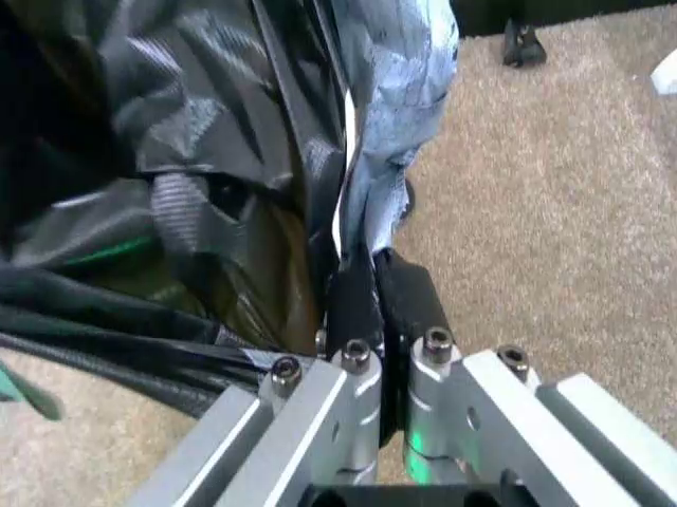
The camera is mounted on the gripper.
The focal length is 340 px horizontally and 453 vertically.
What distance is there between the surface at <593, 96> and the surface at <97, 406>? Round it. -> 25 in
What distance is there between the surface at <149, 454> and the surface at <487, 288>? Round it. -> 14 in
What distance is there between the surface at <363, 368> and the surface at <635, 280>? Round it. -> 15 in
